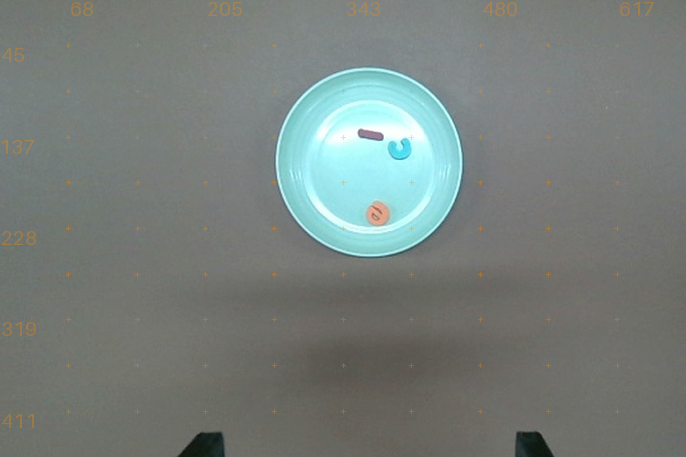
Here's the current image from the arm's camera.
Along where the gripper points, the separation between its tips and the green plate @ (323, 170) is 39 centimetres.
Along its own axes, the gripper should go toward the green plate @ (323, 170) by 8 centimetres left and 12 centimetres up.
